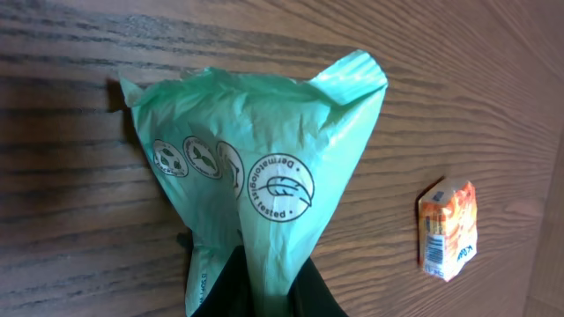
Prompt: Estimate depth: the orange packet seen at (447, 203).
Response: 21.5 cm

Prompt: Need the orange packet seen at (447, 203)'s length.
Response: 8.5 cm

